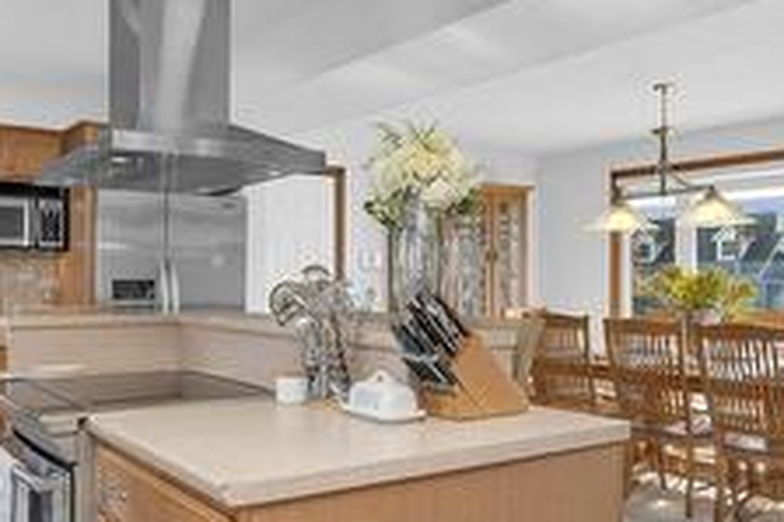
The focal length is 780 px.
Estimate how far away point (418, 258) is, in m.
1.936
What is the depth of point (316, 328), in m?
2.148
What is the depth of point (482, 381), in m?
1.813
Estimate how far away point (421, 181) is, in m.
1.913
